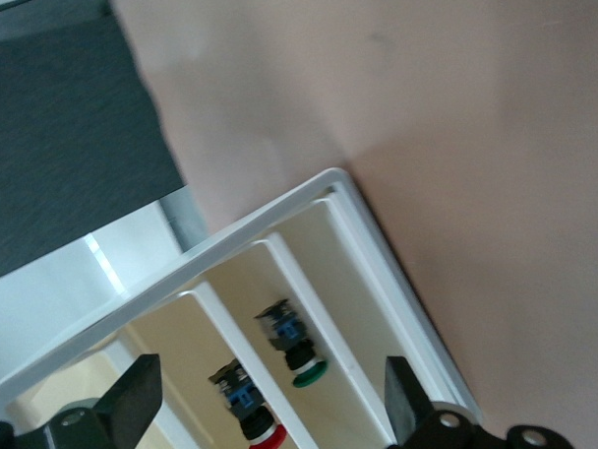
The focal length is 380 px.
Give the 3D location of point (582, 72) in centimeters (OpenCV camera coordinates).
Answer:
(12.9, -6.9, 17.5)

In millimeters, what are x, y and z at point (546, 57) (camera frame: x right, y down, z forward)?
(118, -79, 182)

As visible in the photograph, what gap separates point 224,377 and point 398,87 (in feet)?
0.858

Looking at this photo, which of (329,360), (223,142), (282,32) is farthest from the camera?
(223,142)

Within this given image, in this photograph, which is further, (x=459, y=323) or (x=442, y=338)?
(x=442, y=338)

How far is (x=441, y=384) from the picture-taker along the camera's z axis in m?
0.353

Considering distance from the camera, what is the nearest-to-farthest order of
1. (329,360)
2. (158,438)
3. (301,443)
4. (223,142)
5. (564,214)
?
1. (564,214)
2. (158,438)
3. (301,443)
4. (329,360)
5. (223,142)

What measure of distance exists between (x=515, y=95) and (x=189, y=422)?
29.3 cm

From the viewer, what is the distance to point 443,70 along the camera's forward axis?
225mm

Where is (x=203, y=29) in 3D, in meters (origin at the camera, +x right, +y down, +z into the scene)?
(-0.101, -0.206, 0.404)

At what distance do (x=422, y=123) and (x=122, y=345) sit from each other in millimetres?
244

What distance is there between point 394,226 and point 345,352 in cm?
11.3

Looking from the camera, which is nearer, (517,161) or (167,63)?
(517,161)

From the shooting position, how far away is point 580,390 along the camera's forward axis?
25.9 centimetres

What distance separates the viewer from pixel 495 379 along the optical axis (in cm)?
32.2

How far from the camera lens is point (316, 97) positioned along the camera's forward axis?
1.058 feet

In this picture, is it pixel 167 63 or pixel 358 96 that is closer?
pixel 358 96

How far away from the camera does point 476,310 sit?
0.299 m

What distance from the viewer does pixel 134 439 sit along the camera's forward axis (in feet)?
0.410

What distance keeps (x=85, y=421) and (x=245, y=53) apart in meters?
0.344

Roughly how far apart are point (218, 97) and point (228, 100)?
0.80 inches

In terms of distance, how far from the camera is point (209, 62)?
430 mm

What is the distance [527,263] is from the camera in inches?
9.56
